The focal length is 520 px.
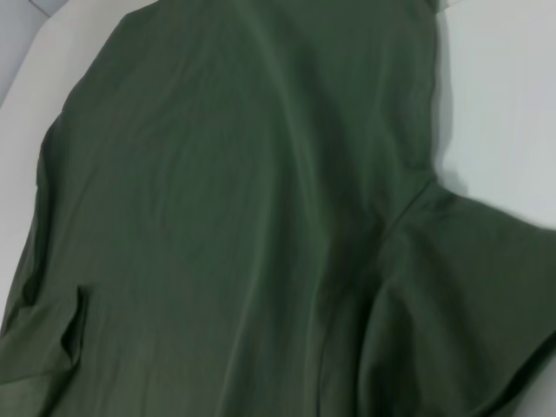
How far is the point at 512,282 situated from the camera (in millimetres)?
227

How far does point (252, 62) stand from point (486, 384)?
0.331 metres

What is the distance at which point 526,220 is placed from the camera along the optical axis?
0.240 m

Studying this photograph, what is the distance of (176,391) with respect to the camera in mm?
319

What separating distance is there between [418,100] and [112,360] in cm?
26.9

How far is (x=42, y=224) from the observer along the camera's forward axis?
1.814ft

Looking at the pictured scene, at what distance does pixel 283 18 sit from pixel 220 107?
9.5cm

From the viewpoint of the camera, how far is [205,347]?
31.9 centimetres

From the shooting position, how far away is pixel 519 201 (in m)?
0.242

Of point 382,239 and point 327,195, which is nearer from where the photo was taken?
point 382,239

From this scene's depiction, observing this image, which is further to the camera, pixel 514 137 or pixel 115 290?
pixel 115 290

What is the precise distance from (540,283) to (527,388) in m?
0.043

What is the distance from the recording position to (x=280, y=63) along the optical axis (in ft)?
1.387

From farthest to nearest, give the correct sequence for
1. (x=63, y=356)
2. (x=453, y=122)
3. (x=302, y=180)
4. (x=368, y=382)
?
(x=63, y=356) → (x=302, y=180) → (x=453, y=122) → (x=368, y=382)

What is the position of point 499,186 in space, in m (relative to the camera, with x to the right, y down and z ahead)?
(0.103, -0.012, 0.252)

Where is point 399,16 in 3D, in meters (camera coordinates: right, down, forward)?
(0.078, -0.130, 0.354)

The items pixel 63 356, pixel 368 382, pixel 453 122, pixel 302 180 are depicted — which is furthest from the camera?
pixel 63 356

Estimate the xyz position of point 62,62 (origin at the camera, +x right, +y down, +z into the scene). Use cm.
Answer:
(-35.5, -24.1, 85.9)

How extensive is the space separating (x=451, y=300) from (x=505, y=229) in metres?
0.041

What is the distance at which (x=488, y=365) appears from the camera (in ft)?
0.705

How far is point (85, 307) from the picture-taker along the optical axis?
1.398 ft

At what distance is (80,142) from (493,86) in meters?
0.485
